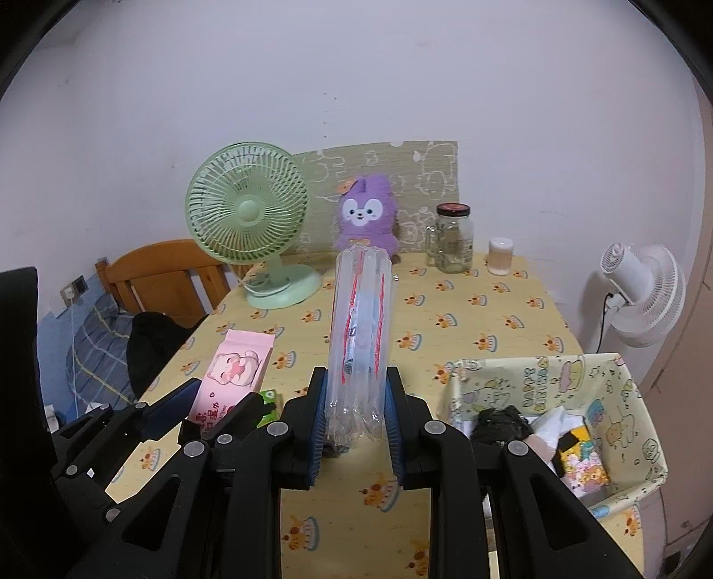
What is the distance between the camera and the spot at x=391, y=509, in metres? A rough figure will do.
Answer: Roughly 0.20 m from the viewpoint.
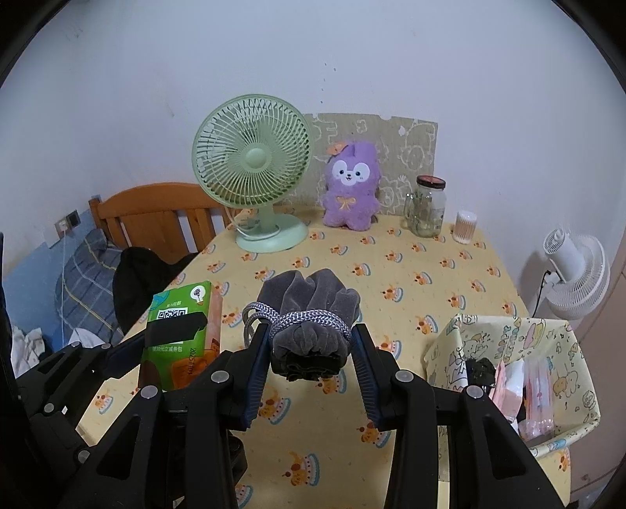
What is the distance between the camera and the spot at x=454, y=207, in metres? A rough figure will do.
Answer: Roughly 0.58 m from the viewpoint.
